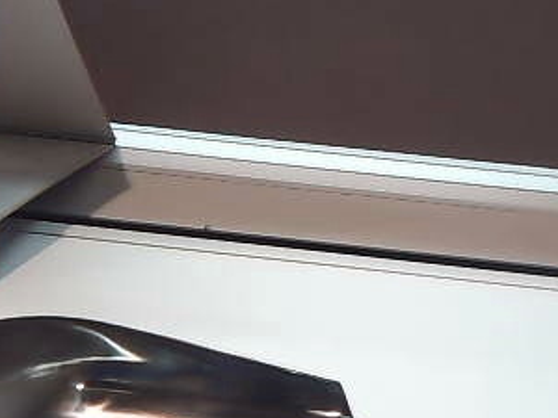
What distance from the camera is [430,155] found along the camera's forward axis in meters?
0.616

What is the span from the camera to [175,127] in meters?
0.635

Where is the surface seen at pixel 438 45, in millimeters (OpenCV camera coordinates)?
(108, -111, 579)

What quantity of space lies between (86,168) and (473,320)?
30.0cm

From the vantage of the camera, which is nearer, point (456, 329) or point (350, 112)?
point (456, 329)

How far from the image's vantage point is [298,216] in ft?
1.821

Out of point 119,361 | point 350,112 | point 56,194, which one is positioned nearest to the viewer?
point 119,361

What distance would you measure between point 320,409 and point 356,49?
32.3cm

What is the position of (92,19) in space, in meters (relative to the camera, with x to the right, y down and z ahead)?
(-0.126, -0.128, 0.608)

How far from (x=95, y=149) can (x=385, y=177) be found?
0.208 m

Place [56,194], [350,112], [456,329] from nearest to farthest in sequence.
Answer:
[456,329] → [56,194] → [350,112]

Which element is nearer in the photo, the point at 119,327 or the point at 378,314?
the point at 119,327

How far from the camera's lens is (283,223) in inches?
21.44

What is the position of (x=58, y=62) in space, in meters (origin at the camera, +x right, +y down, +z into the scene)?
(-0.141, -0.094, 0.575)

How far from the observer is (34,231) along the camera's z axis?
20.20 inches

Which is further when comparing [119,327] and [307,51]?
[307,51]

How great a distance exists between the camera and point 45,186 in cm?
52.0

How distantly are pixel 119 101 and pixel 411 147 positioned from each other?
0.700ft

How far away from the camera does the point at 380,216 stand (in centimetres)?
56.2

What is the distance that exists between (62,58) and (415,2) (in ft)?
0.763

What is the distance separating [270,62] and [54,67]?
14.2 centimetres

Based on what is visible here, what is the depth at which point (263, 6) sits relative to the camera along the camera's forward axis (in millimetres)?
585

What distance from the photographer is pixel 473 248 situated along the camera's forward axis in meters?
0.528
